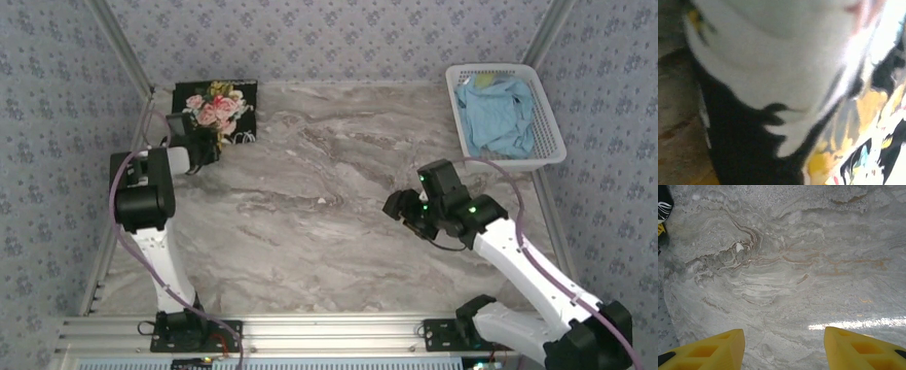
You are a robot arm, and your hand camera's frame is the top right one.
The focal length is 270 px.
Give me the depth of the spot at column 659, row 58.
(A) 0.21 metres (B) 0.05 metres (C) 0.13 metres (D) 0.08 metres

B

Less than 0.022 metres between the lens and the fabric at column 759, row 144?
(A) Yes (B) No

B

Could you estimate how far the spot at column 690, row 111 is from the camera?
(A) 0.01 metres (B) 0.07 metres (C) 0.02 metres (D) 0.04 metres

B

Tell me how far into the scene the spot at column 704, row 154 sits, measured from the camera.
(A) 0.59 metres (B) 0.08 metres (C) 0.16 metres (D) 0.30 metres

B

Measure how far the spot at column 704, row 154 and the spot at column 690, row 111 are from each other.
(A) 0.04 metres (B) 0.02 metres

B

